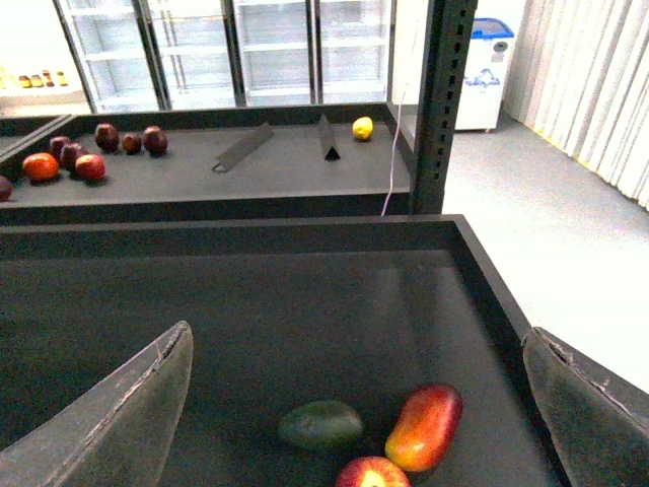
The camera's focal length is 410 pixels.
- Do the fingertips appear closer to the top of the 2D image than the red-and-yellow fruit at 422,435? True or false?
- true
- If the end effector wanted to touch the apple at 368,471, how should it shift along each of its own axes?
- right by 3.6 centimetres, then down by 32.8 centimetres, then forward by 16.2 centimetres
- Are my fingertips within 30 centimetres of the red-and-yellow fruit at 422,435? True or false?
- false
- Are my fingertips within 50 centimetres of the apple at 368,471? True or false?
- true
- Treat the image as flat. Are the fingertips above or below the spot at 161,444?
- above
